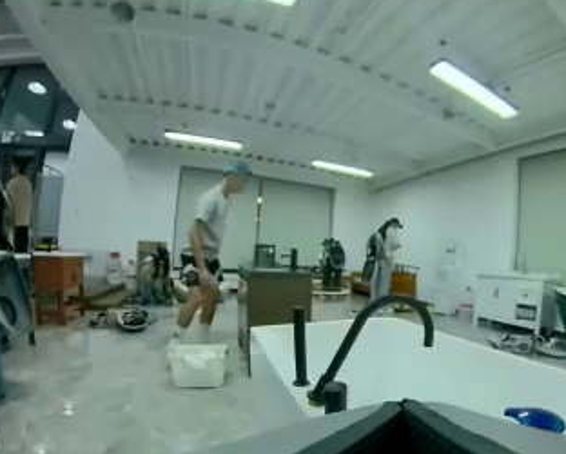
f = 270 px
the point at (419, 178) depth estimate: 4.86 m
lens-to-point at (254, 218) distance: 6.22 m
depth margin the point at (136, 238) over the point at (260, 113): 1.61 m
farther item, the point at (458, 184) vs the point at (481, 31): the point at (458, 184)
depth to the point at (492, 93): 1.96 m
